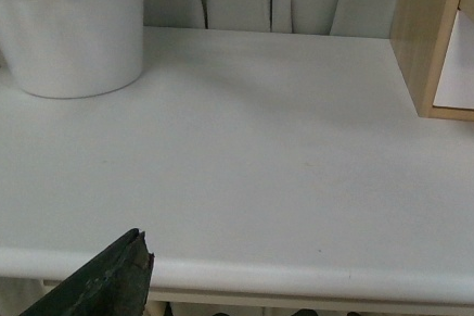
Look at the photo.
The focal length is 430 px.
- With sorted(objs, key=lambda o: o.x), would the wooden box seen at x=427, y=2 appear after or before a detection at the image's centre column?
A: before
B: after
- B
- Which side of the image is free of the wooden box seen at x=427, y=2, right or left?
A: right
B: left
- B
